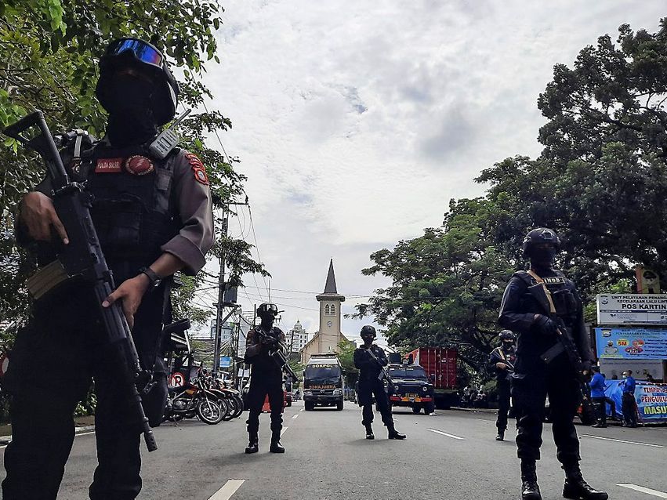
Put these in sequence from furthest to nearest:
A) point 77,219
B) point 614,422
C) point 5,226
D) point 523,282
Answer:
point 614,422, point 5,226, point 523,282, point 77,219

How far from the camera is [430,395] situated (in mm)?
24705

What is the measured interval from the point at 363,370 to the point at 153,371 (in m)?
8.44

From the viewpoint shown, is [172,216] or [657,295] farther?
[657,295]

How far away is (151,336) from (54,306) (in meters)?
0.36

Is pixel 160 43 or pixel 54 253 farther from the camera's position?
pixel 160 43

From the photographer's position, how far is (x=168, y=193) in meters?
2.54

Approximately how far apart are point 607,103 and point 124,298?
24757mm

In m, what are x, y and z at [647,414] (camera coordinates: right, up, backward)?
(8.81, -4.60, -18.26)

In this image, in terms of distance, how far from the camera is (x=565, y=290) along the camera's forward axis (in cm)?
494

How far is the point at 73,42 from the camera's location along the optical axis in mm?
6478

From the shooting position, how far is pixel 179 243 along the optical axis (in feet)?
7.82

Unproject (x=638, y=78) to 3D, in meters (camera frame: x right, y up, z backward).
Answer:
(10.41, 5.84, -22.26)

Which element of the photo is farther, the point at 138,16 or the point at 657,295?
the point at 657,295

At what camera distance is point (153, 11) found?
667 cm

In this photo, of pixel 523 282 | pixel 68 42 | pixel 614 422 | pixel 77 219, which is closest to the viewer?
pixel 77 219

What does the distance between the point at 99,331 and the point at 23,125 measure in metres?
0.82

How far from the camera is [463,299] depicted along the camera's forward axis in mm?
31688

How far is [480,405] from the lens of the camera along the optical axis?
34.8 meters

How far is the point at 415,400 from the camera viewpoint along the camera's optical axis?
80.9ft

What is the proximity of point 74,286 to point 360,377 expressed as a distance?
8.77 m

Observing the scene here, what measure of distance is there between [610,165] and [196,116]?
14207 mm

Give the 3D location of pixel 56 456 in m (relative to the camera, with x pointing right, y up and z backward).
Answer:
(-0.98, -0.74, -2.35)
